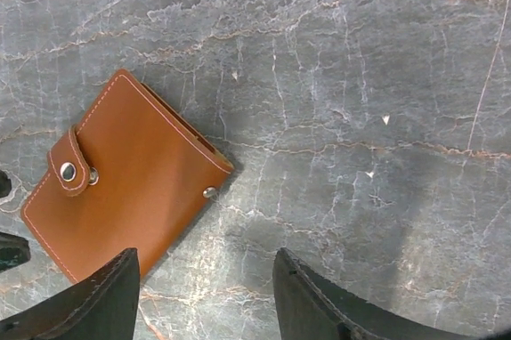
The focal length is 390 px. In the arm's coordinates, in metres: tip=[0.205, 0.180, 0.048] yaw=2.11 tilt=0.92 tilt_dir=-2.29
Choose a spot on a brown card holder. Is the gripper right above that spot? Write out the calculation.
Brown card holder: at (137, 170)
Where the gripper would land: (239, 243)
Gap right in the image ≈ -0.047 m
Gap up in the image ≈ 0.036 m
Image right, in the arm's axes = (cos(yaw), sin(yaw)) = (cos(2.11), sin(2.11)) = (-0.513, 0.858)
Image up, in the arm's axes = (-sin(yaw), cos(yaw)) = (-0.858, -0.513)
Move = gap right × image right + gap up × image up = -0.047 × (-0.513, 0.858) + 0.036 × (-0.858, -0.513) = (-0.007, -0.059) m
Goal = tip + move = (0.205, 0.180) + (-0.007, -0.059) = (0.198, 0.121) m
Distance to move = √((-0.007)² + (-0.059)²) = 0.059 m
Lined up (within 0.02 m)? 0.059 ≥ 0.02, so no
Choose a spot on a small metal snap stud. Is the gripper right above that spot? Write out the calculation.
Small metal snap stud: at (66, 168)
Where the gripper would land: (239, 243)
Gap right in the image ≈ -0.087 m
Gap up in the image ≈ 0.038 m
Image right, in the arm's axes = (cos(yaw), sin(yaw)) = (cos(2.11), sin(2.11)) = (-0.513, 0.858)
Image up, in the arm's axes = (-sin(yaw), cos(yaw)) = (-0.858, -0.513)
Move = gap right × image right + gap up × image up = -0.087 × (-0.513, 0.858) + 0.038 × (-0.858, -0.513) = (0.012, -0.094) m
Goal = tip + move = (0.205, 0.180) + (0.012, -0.094) = (0.217, 0.086) m
Distance to move = √(0.012² + (-0.094)²) = 0.095 m
Lined up (within 0.02 m)? 0.095 ≥ 0.02, so no
